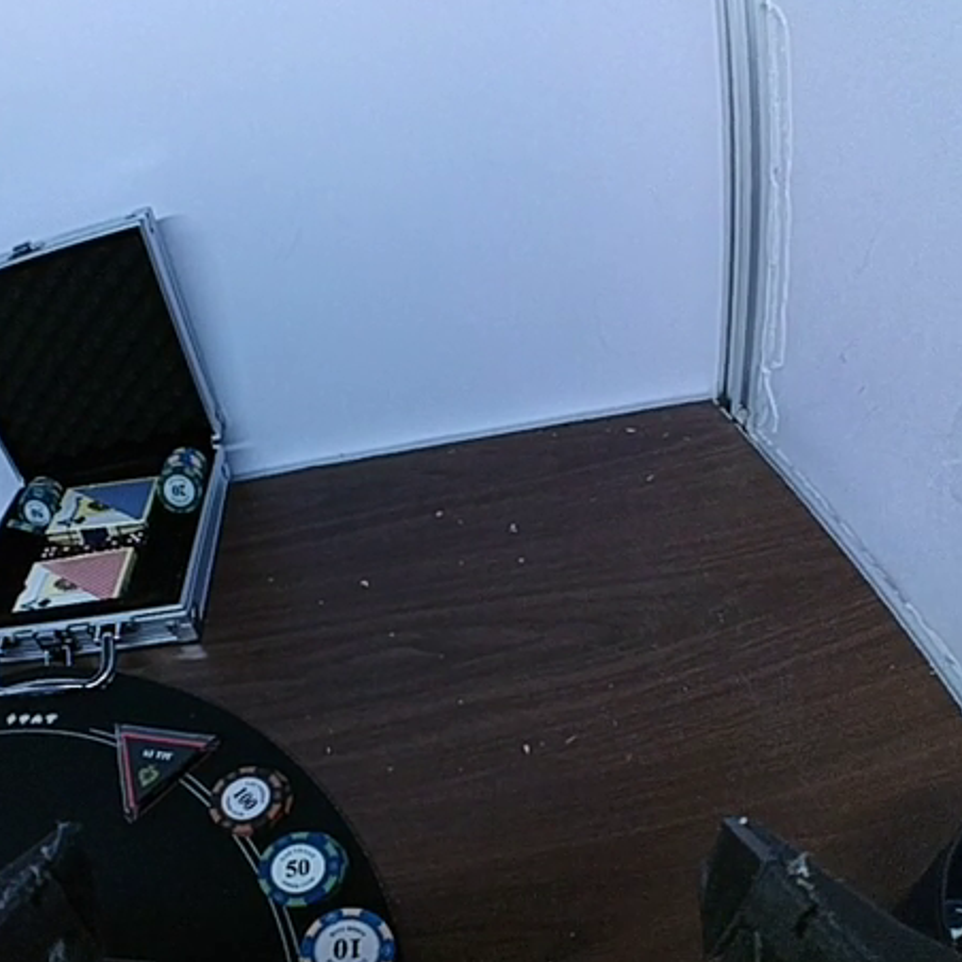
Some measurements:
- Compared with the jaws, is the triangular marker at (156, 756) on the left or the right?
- left
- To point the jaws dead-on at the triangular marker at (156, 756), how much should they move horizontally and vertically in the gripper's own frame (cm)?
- left 14 centimeters and down 20 centimeters
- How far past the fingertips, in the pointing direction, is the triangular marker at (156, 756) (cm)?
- around 22 centimeters
